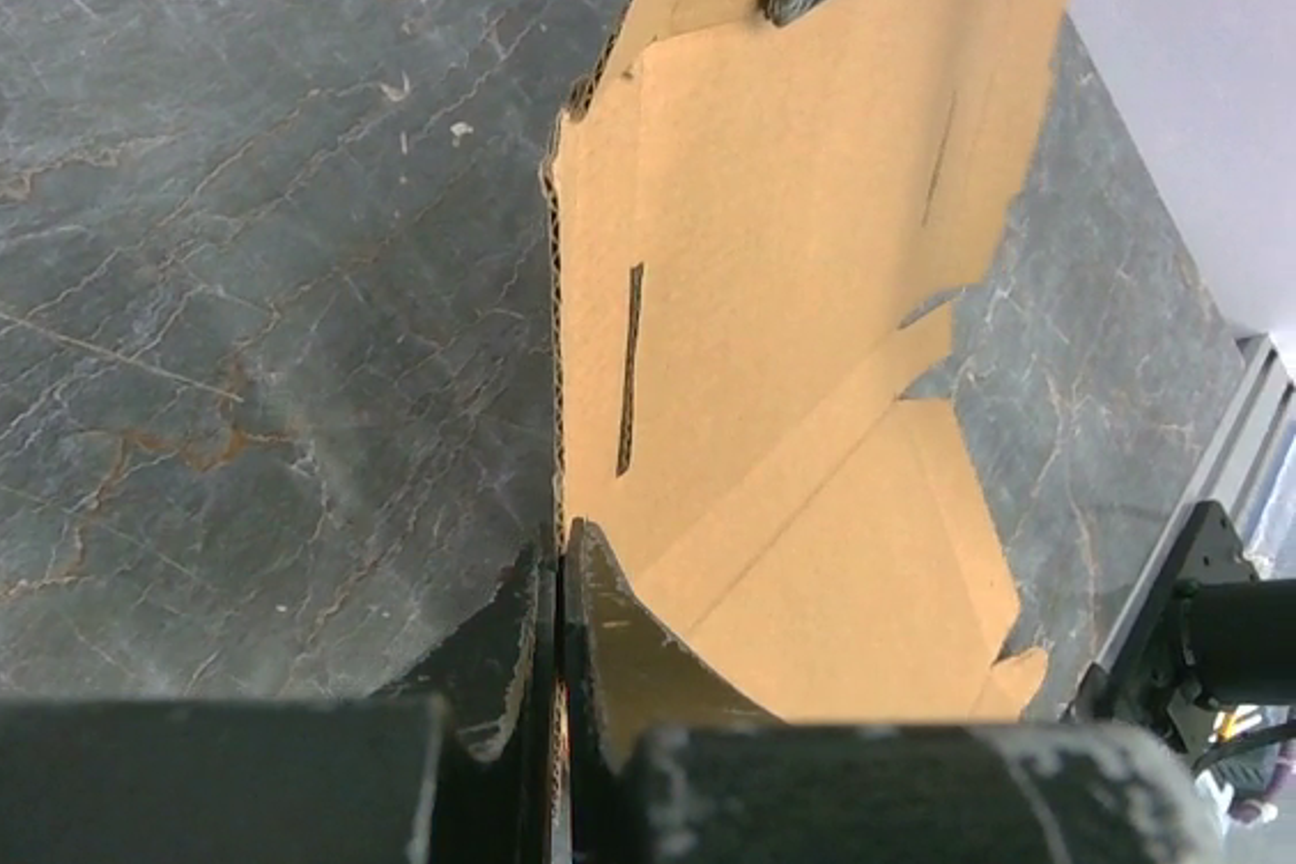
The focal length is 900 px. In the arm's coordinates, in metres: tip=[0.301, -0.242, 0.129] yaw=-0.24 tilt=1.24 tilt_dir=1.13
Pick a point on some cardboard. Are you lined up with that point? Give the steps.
Cardboard: pixel (777, 534)
Where the gripper would land if it went straight down: (343, 620)
Gap right in the image ≈ 0.138 m
Gap up in the image ≈ 0.034 m
Image right, in the arm's axes = (cos(yaw), sin(yaw)) = (cos(-0.24), sin(-0.24)) = (0.971, -0.238)
Image up, in the arm's axes = (-sin(yaw), cos(yaw)) = (0.238, 0.971)
Move = gap right · image right + gap up · image up = 0.138 · (0.971, -0.238) + 0.034 · (0.238, 0.971) = (0.142, 0.000) m
Goal = tip + move = (0.301, -0.242) + (0.142, 0.000) = (0.443, -0.242) m
Distance to move = √(0.142² + 0.000²) = 0.142 m
Lined up (within 0.02 m)? 0.142 ≥ 0.02, so no
